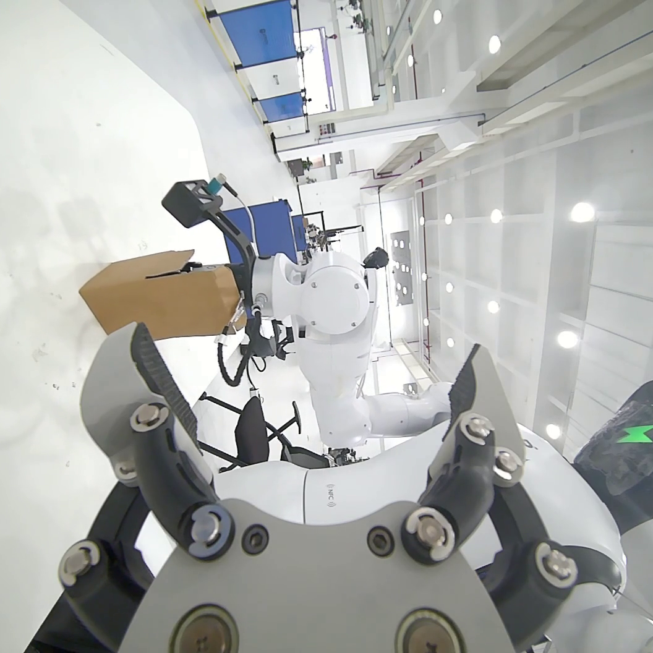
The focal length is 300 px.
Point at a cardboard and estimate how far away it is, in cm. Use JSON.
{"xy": [179, 302], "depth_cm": 33.1}
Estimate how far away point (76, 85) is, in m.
0.34
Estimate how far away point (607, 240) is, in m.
4.26
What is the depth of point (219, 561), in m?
0.05
